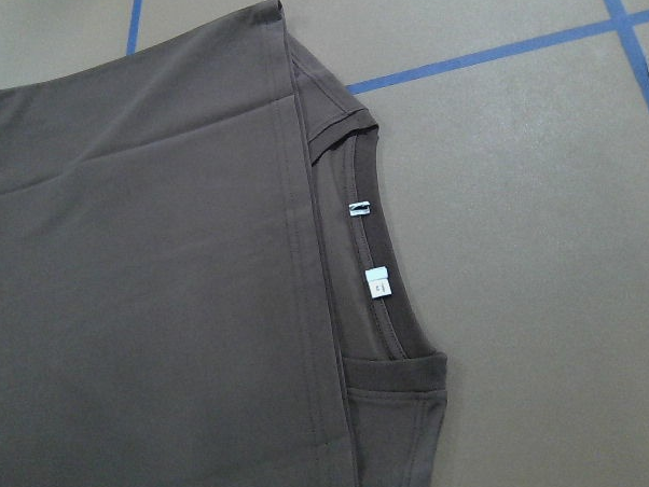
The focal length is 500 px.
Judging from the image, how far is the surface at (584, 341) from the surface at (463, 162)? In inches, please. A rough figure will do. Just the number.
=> 5
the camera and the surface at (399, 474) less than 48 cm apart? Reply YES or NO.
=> YES
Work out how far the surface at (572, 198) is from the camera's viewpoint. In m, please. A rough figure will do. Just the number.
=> 0.30
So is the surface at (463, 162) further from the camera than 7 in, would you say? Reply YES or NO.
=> YES
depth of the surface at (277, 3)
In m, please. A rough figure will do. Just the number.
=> 0.44
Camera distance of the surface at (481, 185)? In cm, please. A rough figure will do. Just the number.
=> 32
